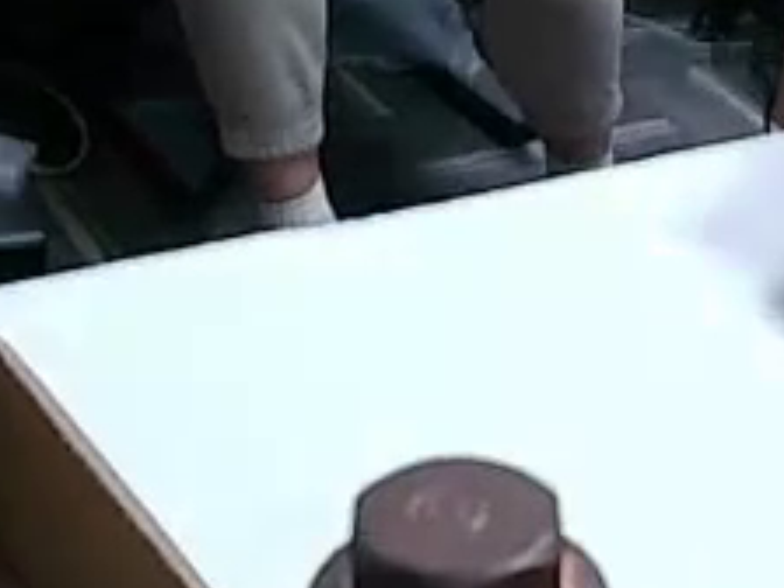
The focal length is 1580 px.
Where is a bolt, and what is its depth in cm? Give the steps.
Location: (453, 544)
Endpoints: (351, 560), (561, 560)
Span in pixels = 561 - 351 = 210 px
Physical span: about 1.5 cm
Distance from the camera = focal length * physical span / span in pixels = 1580 * 1.5 / 210 = 11.3 cm
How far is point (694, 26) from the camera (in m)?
2.071
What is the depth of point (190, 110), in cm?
164.2
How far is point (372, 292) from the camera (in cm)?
42.8
